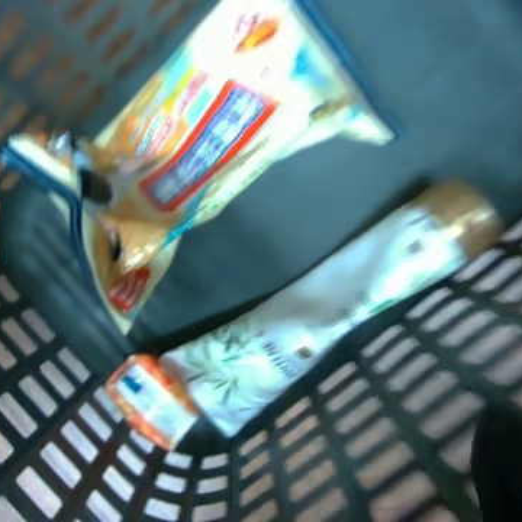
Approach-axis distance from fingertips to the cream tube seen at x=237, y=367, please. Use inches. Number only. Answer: 6.6
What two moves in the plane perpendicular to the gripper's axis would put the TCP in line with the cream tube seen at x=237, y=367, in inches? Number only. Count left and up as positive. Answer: -0.5, -4.6
